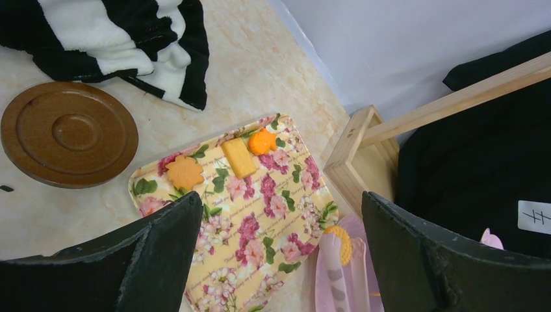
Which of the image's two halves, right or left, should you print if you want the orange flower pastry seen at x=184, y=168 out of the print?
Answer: right
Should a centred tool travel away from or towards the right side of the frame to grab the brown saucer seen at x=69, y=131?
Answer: away from
